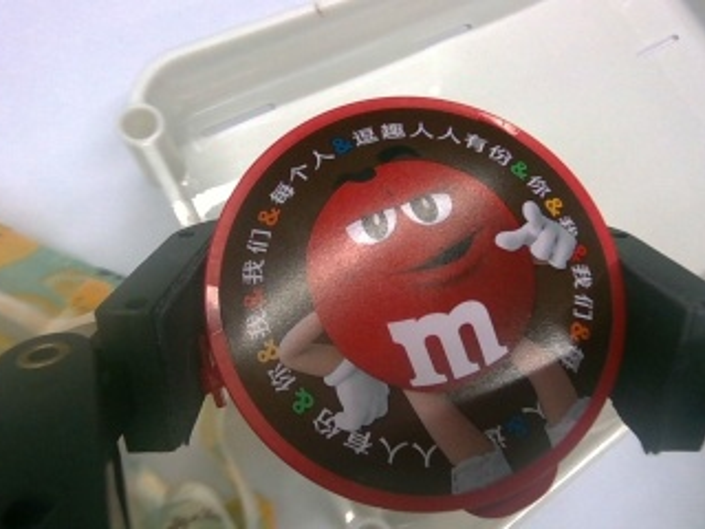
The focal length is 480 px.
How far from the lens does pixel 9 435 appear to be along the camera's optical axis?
5.4 cm

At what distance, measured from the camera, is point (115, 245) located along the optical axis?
195mm

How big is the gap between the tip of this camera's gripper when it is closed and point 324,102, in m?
0.14

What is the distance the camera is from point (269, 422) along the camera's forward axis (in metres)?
0.07

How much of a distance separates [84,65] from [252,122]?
0.08m

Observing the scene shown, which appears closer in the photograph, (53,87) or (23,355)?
(23,355)

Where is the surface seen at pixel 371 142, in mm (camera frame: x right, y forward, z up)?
(3, 88, 22)

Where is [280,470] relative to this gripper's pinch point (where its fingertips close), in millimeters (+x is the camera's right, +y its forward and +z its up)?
(-40, 73, -77)

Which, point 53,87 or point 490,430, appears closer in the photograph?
point 490,430

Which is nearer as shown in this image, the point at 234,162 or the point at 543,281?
the point at 543,281

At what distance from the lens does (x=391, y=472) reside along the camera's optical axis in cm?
7.2

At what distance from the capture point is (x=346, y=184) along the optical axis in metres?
0.09

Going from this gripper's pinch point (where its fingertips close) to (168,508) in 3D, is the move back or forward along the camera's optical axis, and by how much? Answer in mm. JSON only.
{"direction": "forward", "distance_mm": 37}

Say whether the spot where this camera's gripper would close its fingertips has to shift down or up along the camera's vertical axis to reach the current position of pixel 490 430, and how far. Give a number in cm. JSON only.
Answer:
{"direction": "down", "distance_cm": 2.4}

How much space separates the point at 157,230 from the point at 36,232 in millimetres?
46

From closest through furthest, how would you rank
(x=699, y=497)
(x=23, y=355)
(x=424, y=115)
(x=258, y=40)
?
(x=23, y=355)
(x=424, y=115)
(x=258, y=40)
(x=699, y=497)

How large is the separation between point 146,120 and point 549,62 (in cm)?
20.6

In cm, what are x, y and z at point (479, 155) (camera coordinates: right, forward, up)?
(2.3, 8.8, 2.0)

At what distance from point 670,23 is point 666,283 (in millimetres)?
285

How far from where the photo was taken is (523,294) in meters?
0.08

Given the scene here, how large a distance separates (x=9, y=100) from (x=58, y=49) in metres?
0.03

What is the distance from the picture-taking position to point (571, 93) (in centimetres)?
25.2

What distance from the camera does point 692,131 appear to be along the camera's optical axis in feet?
0.85

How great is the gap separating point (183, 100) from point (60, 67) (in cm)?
6.2

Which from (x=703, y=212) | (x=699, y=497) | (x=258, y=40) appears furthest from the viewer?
(x=703, y=212)

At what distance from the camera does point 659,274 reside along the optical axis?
7.7 cm

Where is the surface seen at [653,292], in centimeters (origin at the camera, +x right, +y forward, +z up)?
(4.8, 7.5, -0.4)
